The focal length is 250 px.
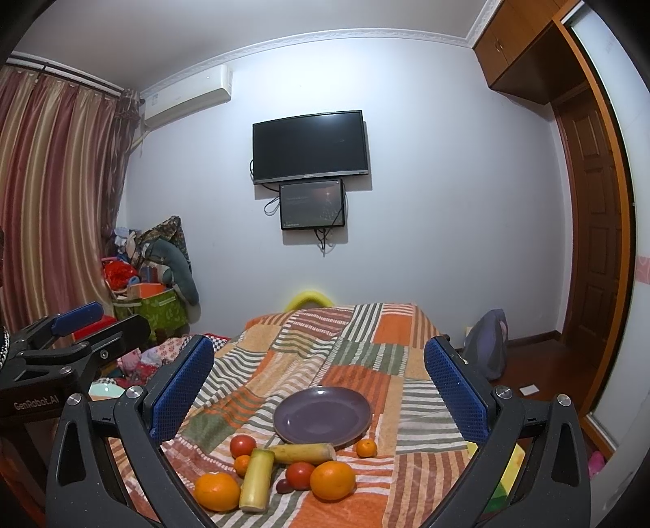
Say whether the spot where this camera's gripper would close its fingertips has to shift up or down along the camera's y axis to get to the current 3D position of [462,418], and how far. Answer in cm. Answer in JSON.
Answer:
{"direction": "down", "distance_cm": 2.2}

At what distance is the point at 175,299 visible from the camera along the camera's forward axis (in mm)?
1604

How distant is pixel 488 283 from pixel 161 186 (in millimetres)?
2575

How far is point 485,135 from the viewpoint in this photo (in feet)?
4.226

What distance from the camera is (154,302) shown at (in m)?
1.394

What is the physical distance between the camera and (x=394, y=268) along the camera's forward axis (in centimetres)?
152.7

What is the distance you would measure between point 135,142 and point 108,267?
3.936 feet

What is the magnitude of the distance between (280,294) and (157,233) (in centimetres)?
103.0

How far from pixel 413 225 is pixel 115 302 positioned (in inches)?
81.99

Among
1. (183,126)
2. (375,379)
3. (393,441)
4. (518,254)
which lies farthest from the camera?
(183,126)

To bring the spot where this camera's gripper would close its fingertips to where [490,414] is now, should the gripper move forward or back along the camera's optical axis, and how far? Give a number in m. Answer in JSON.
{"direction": "back", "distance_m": 0.069}

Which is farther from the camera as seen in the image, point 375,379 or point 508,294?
point 508,294

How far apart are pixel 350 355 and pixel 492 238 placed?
138.8 centimetres

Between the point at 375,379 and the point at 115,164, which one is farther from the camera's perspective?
the point at 115,164

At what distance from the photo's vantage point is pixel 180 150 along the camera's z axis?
5.291ft

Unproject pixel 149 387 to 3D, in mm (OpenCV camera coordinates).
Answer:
(-63, 45, 71)

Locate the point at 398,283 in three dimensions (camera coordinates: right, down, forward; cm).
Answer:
(51.2, 9.1, 153.7)

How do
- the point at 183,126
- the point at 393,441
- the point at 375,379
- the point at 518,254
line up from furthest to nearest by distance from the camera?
the point at 183,126 → the point at 518,254 → the point at 375,379 → the point at 393,441

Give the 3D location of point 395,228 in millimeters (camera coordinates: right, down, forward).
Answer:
(484, -253, 1489)

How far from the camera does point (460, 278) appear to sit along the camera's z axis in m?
1.472

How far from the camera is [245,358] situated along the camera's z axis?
2.276ft

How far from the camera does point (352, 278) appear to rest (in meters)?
1.574

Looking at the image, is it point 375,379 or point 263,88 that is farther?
point 263,88

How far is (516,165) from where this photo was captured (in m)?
1.278

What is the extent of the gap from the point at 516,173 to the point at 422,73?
987 millimetres

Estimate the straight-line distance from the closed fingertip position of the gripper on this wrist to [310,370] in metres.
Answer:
0.525

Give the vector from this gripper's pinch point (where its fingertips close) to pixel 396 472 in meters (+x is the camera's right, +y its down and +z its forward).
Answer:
(0.116, 0.266, 0.139)
